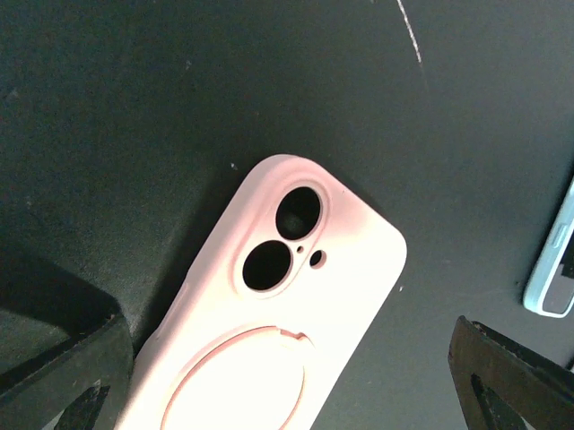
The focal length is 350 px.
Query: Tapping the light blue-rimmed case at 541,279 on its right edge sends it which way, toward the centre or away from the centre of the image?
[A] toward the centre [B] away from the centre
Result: A
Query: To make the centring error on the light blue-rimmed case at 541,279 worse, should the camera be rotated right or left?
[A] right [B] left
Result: B
